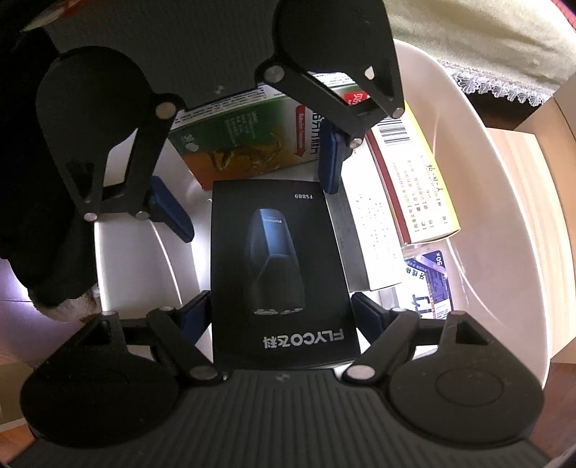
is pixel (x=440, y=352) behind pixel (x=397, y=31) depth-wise no
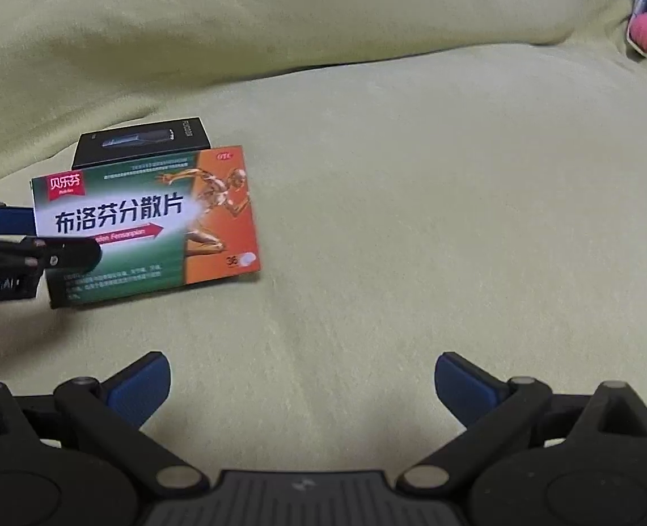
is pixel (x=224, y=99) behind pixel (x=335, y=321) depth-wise yes
